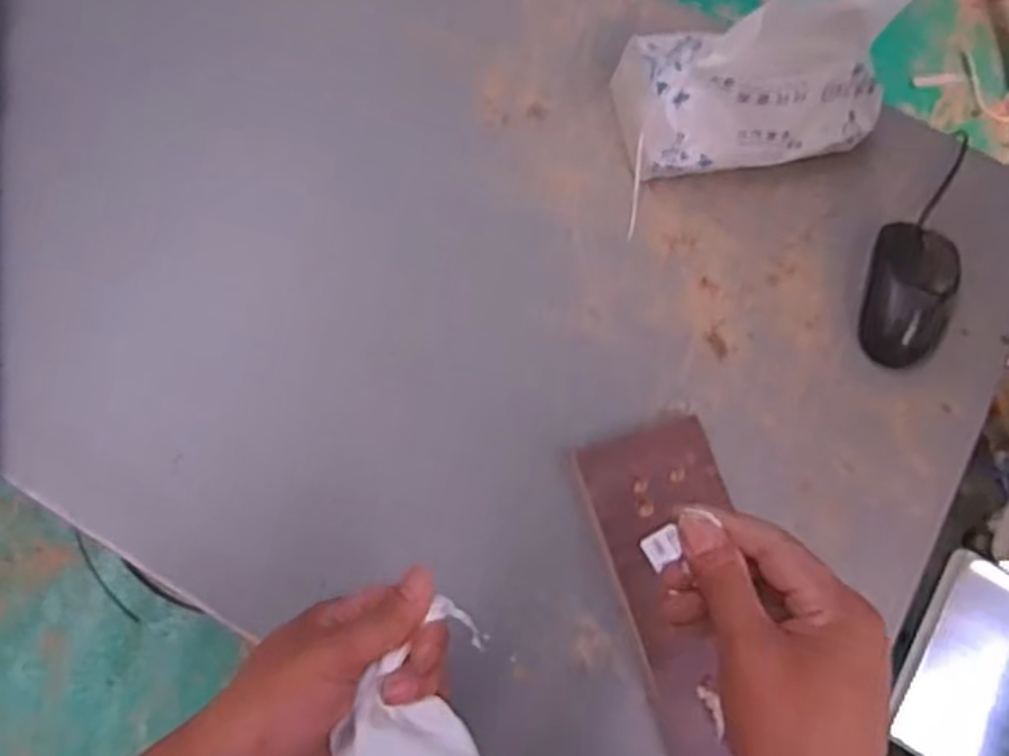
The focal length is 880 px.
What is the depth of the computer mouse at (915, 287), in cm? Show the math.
Endpoints: (922, 225), (893, 370)
Actual size ≈ 10.7 cm
Size in pixels = √((922 − 893)² + (370 − 225)²) = 148 px
Distance from the camera = focal length × actual size / size in pixels = 880 × 10.7 / 148 = 63.6 cm
